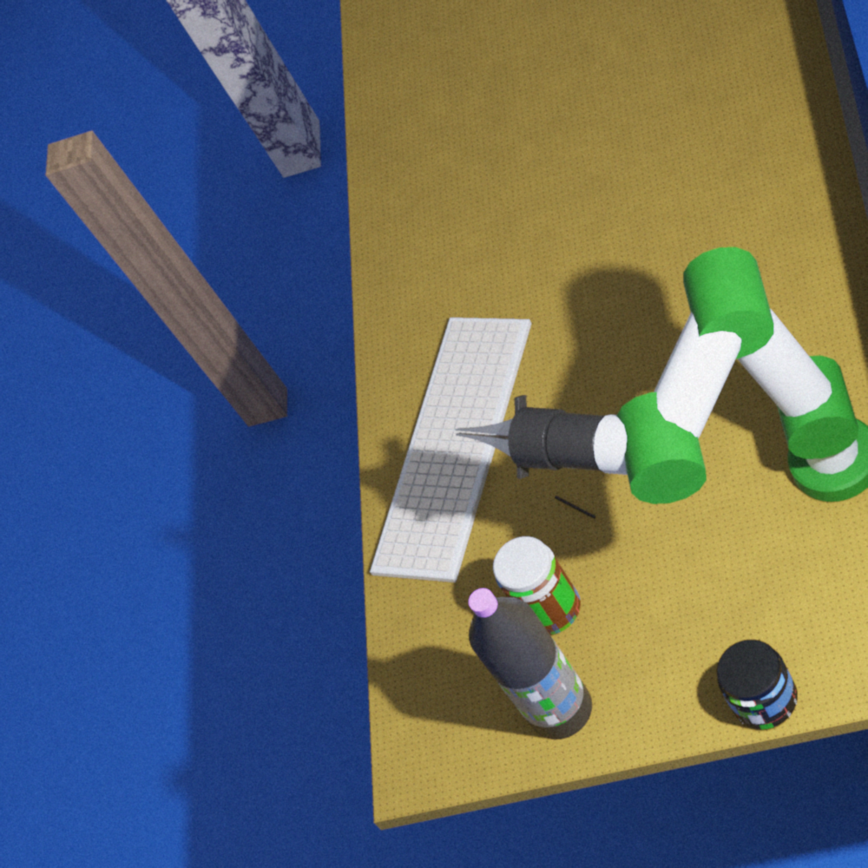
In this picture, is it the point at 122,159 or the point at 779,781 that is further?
the point at 122,159

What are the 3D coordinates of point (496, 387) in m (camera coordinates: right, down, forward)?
(0.090, -0.068, 2.952)

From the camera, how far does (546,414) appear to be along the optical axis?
8.006ft

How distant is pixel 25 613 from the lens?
4.058 m

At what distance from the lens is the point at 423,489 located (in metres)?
2.900

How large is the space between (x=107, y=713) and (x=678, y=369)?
1.849m

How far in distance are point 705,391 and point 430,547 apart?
0.621 meters

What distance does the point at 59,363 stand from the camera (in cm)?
439.9

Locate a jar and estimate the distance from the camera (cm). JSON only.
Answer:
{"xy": [756, 684], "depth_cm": 246.2}

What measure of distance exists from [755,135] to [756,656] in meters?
0.920

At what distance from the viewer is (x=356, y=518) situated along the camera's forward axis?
12.755 ft

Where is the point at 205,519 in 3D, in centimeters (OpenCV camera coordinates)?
(-45.4, 17.0, 402.0)

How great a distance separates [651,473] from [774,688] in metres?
0.340

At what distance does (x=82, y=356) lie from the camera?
4.385 m

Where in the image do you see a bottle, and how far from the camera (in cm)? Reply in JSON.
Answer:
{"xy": [529, 665], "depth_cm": 246.7}

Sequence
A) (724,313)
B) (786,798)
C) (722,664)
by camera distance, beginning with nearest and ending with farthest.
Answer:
(724,313)
(722,664)
(786,798)

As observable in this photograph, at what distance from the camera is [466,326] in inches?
119.24

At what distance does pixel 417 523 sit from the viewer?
112.93 inches

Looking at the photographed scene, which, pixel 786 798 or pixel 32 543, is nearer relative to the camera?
pixel 786 798
